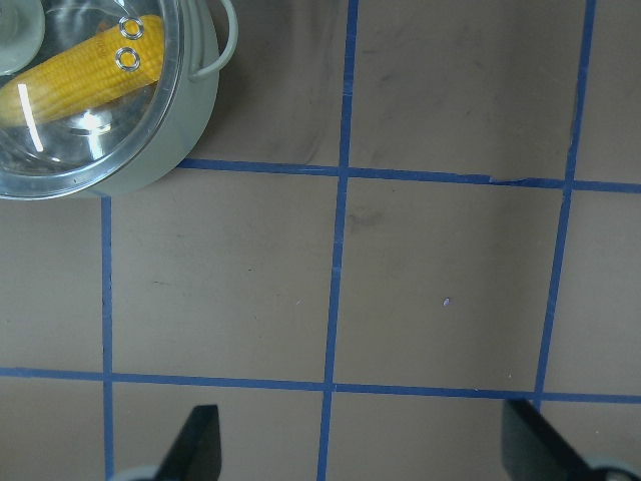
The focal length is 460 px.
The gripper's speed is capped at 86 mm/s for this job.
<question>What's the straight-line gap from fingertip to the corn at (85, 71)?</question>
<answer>Looks like 13.7 inches.</answer>
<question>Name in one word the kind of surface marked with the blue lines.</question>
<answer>Tabletop</answer>
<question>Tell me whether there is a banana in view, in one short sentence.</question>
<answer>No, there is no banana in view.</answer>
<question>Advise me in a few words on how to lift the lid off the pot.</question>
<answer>Grip its knob and lift straight up.</answer>
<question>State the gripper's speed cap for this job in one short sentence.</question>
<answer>The gripper's speed cap is 86 mm/s.</answer>
